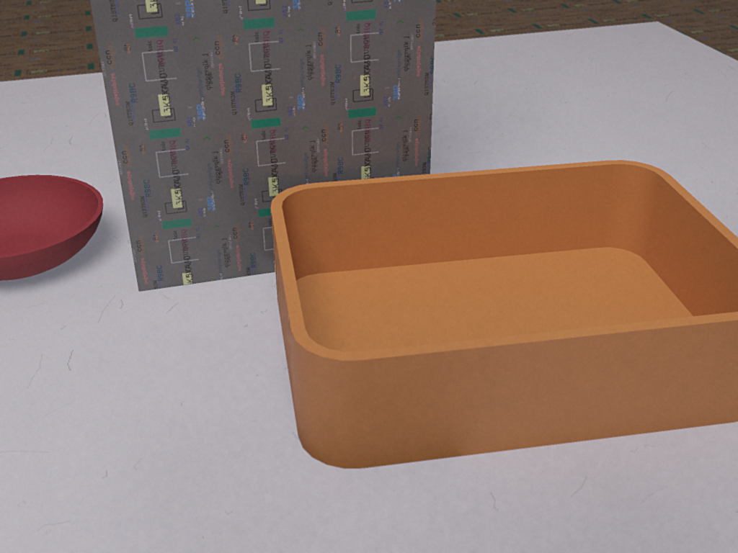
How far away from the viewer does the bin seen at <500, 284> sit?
Its depth is about 499 mm.
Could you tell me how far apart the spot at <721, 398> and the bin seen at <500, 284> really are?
roughly 142 mm
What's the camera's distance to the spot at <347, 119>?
481 mm.
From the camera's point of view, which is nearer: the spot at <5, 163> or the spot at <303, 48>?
Going with the spot at <303, 48>.
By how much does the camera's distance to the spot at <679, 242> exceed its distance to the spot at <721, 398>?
The gap is 85 mm.
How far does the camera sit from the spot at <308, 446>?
Approximately 385 mm.
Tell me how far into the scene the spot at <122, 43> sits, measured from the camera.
430 mm or so.
